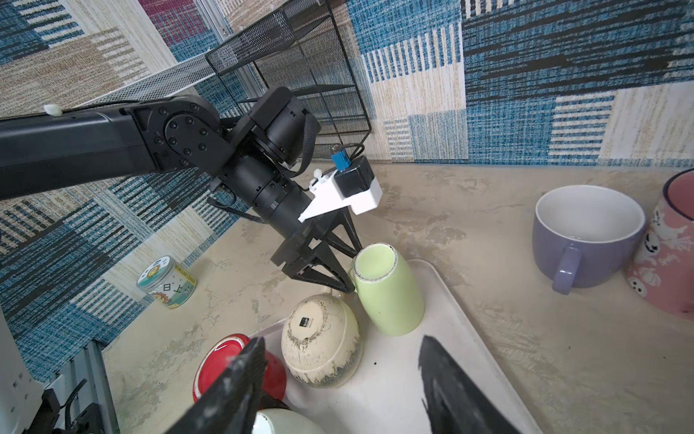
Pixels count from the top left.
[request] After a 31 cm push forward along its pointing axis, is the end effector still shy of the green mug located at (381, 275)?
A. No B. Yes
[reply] A. No
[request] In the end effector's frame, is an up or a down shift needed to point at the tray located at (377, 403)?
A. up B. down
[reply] B. down
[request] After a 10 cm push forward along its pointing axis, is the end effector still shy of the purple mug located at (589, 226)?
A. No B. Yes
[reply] B. Yes
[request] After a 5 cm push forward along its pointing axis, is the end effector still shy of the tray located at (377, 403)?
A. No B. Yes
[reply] B. Yes
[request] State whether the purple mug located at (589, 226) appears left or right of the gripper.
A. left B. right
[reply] B. right
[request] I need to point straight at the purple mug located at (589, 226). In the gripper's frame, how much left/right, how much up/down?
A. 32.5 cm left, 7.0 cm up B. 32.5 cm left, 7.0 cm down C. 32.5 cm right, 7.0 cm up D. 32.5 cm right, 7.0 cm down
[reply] D. 32.5 cm right, 7.0 cm down
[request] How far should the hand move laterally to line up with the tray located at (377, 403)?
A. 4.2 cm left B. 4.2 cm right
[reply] B. 4.2 cm right
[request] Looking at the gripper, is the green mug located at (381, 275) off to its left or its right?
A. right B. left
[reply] A. right
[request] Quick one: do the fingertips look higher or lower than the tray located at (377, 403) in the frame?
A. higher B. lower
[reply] A. higher
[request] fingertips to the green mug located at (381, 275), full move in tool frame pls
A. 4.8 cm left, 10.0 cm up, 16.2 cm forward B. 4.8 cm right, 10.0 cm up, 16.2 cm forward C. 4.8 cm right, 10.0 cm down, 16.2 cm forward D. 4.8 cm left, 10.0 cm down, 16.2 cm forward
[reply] C. 4.8 cm right, 10.0 cm down, 16.2 cm forward
